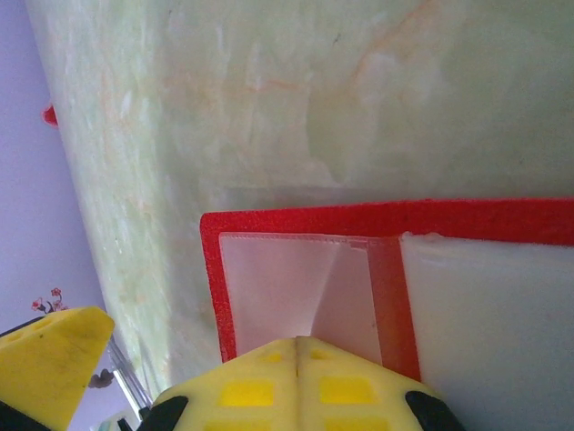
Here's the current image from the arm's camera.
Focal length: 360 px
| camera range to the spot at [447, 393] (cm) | 6.4 |
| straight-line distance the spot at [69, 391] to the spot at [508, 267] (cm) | 19.7 |
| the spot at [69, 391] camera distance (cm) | 16.9 |
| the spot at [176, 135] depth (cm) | 14.6 |
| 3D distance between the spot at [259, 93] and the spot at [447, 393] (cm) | 8.2 |
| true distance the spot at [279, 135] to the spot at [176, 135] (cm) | 7.0 |
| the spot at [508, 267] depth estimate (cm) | 5.1 |
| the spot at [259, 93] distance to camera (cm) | 9.6 |
